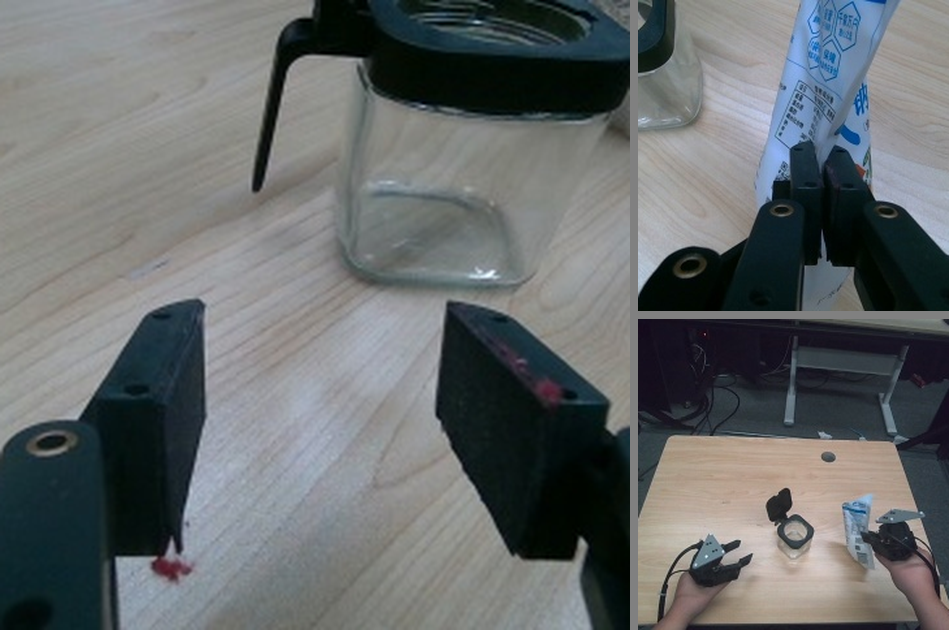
<question>How far is the jar at x=447, y=158 from where the picture was taken?</question>
<answer>17.0 centimeters</answer>
<question>Tell me which of pixel x=437, y=258 and pixel x=258, y=405 is more distant from the lens.</question>
<answer>pixel x=437, y=258</answer>
<question>Is pixel x=243, y=269 or is pixel x=27, y=421 the farther one from the camera?</question>
<answer>pixel x=243, y=269</answer>
<question>Find out if pixel x=615, y=35 is farther than 30 centimeters from the camera</question>
<answer>no</answer>
<question>Length of the straight line joining pixel x=258, y=405 and the jar at x=447, y=158?</question>
<answer>9.0 centimeters</answer>
<question>Of pixel x=494, y=415 and pixel x=332, y=348, which has the smaller depth?</question>
<answer>pixel x=494, y=415</answer>
